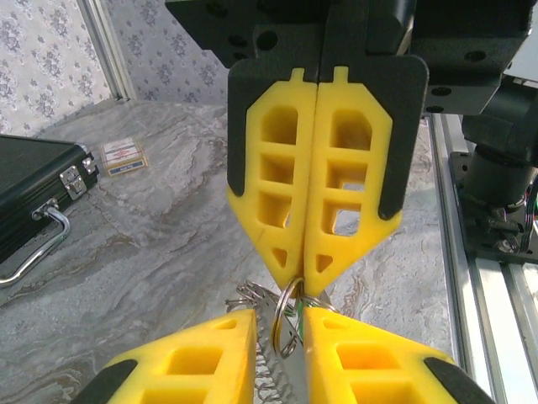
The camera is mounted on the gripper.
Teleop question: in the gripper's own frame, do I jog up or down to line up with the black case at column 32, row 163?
down
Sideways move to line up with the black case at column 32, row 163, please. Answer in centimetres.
30.8 centimetres to the left
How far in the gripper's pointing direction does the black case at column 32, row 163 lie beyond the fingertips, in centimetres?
about 32.0 centimetres
